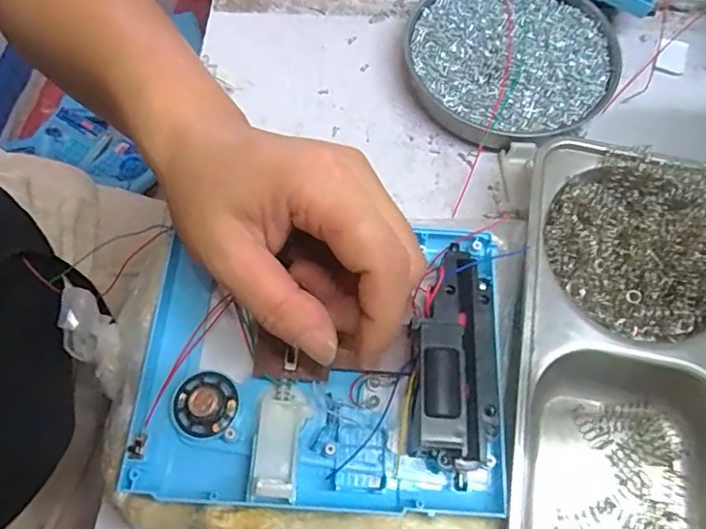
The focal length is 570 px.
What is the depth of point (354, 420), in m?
0.235
